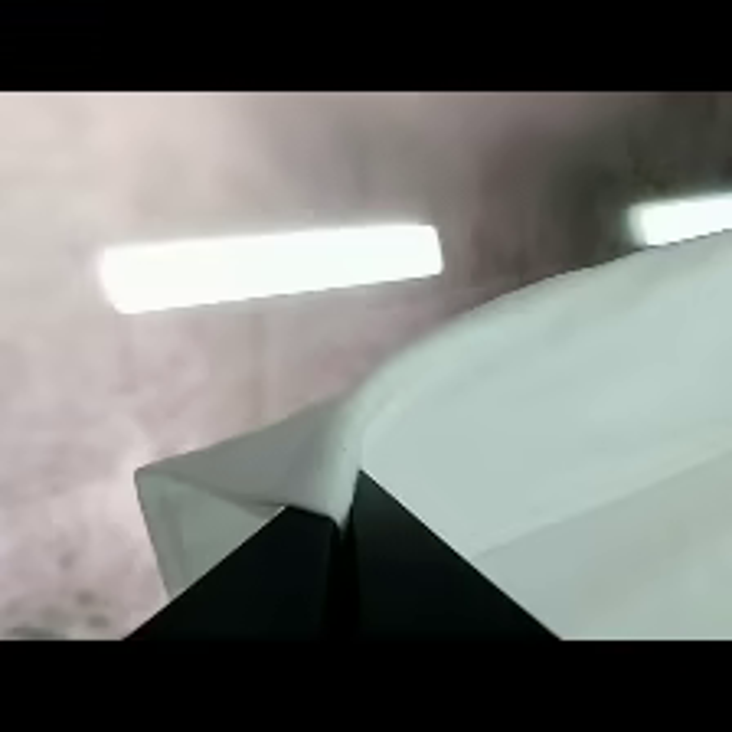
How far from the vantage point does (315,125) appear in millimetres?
330

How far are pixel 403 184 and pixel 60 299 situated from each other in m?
0.155

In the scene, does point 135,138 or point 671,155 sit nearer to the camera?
point 135,138

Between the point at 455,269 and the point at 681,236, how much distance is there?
0.145 meters

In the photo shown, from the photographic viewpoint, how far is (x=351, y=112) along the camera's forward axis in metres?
0.339

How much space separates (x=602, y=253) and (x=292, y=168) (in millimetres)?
170

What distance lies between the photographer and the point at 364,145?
1.116ft

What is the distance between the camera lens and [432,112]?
358mm

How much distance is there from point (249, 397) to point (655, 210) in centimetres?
24.4

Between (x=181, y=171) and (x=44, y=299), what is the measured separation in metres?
0.072

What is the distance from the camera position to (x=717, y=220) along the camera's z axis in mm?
431

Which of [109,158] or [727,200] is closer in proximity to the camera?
[109,158]

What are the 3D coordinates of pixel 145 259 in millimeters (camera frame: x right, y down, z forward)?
(-74, -45, 297)

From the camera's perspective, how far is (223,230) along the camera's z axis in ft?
1.020

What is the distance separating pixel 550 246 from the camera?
38.3cm

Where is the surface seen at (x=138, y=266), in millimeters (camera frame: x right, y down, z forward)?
(-76, -42, 296)

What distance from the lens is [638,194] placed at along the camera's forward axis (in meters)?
0.409

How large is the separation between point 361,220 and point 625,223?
0.153 meters

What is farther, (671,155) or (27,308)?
(671,155)

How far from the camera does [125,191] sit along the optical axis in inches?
11.59

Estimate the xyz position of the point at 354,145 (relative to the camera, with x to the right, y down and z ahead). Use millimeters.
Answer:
(6, -101, 338)
